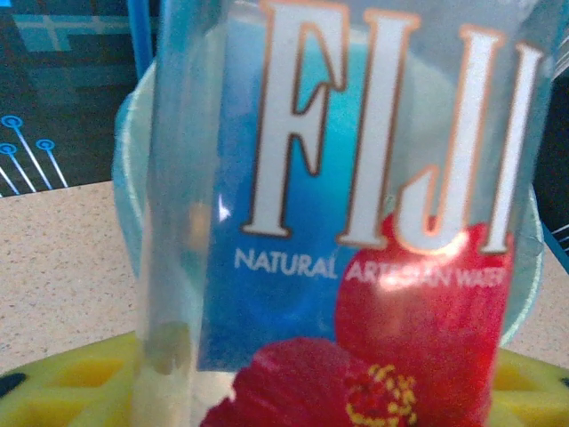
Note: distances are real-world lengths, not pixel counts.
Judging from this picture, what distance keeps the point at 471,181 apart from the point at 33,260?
0.488 meters

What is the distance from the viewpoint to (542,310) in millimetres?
560

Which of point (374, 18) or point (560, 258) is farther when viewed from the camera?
point (560, 258)

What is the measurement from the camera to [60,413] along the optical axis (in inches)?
2.28

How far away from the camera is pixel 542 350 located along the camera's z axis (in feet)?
1.721

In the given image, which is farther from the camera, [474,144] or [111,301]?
[111,301]

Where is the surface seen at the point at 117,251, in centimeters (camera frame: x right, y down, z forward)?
(-21.2, 4.9, 43.9)

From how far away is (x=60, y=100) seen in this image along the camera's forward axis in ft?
1.159

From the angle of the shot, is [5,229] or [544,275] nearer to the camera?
[5,229]

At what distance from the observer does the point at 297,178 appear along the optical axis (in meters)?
0.052

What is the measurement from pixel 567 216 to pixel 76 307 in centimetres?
80.9

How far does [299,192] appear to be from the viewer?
5.2 centimetres

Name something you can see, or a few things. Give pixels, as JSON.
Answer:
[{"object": "Fiji water bottle", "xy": [356, 222]}]

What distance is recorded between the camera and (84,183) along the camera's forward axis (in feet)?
1.542

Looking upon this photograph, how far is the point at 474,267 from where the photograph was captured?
0.055 meters

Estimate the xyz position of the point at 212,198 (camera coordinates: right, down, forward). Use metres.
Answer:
(-0.011, -0.002, 0.056)

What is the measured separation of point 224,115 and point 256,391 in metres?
0.043

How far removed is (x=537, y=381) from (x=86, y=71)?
0.402 metres
